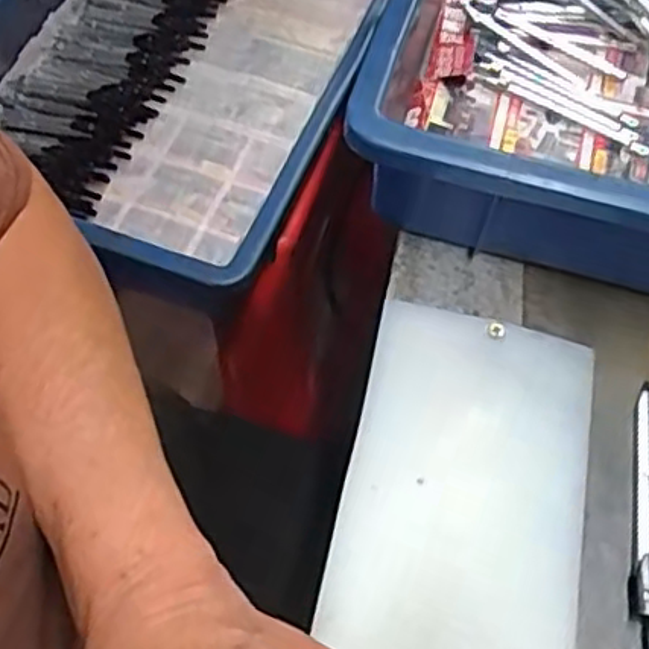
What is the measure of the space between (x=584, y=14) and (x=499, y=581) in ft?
1.024

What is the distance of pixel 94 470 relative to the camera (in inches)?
11.30

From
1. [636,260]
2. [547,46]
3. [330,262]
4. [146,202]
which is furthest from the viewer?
[330,262]

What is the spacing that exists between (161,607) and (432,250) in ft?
0.714

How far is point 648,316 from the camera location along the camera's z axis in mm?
396

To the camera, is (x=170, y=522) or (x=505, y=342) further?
(x=505, y=342)

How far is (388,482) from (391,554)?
28 mm

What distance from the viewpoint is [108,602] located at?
0.866 feet

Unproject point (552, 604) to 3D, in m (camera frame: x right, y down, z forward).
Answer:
(0.084, 0.103, 0.328)

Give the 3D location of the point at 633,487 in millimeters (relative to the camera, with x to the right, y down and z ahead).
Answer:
(124, 65, 357)

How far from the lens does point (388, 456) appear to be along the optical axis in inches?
13.80

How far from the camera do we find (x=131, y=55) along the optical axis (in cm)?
65.2

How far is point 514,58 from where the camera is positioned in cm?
46.0

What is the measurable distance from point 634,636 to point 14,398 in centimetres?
24.3

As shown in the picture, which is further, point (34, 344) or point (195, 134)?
point (195, 134)

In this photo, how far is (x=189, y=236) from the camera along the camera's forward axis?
1.984 ft

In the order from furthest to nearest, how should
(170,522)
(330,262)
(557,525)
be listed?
1. (330,262)
2. (557,525)
3. (170,522)

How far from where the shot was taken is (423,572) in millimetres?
331

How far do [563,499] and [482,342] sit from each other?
0.241 feet

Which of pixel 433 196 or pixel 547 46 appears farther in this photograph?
pixel 547 46

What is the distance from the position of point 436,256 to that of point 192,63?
13.88 inches

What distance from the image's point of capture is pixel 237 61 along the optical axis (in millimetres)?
677

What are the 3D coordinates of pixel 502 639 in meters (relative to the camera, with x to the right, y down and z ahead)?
(0.064, 0.114, 0.322)
